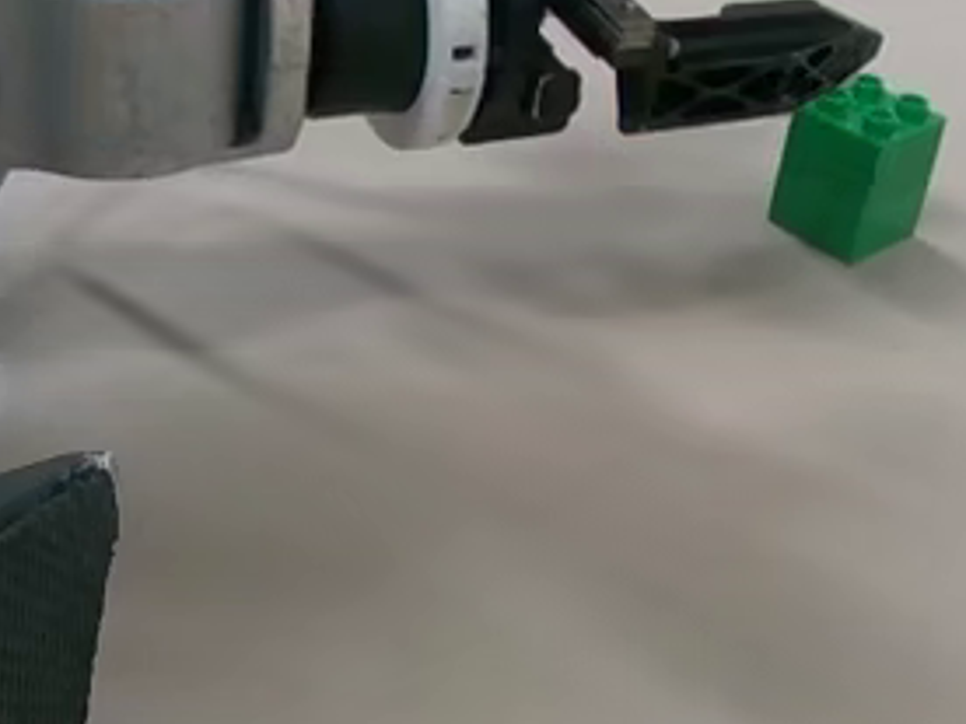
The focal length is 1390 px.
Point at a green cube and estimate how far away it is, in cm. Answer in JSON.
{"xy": [859, 152], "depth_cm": 36.2}
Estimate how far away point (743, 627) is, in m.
0.27
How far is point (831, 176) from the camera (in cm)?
37.1
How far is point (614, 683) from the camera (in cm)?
25.1
